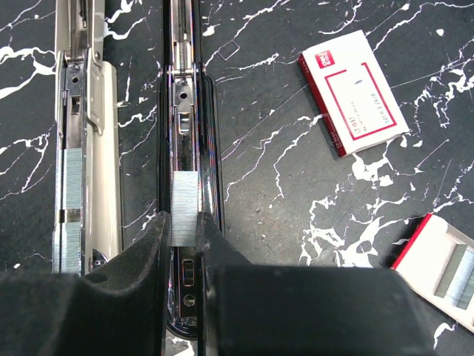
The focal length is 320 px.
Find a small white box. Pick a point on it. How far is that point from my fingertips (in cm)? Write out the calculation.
Where the fingertips would meet: pixel (185, 219), depth ≈ 14.9 cm
Small white box: pixel (355, 99), depth ≈ 18.7 cm
Ahead = object depth − fingertip depth = 18.7 − 14.9 = 3.8 cm
Right of the fingertips ≈ 9.8 cm
Down from the fingertips ≈ -6.5 cm
Distance = √(ahead² + right² + down²) = √(3.8² + 9.8² + (-6.5)²) = 12.4 cm
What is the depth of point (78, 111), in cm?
18.3
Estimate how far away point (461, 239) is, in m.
0.178
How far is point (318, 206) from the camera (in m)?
0.190
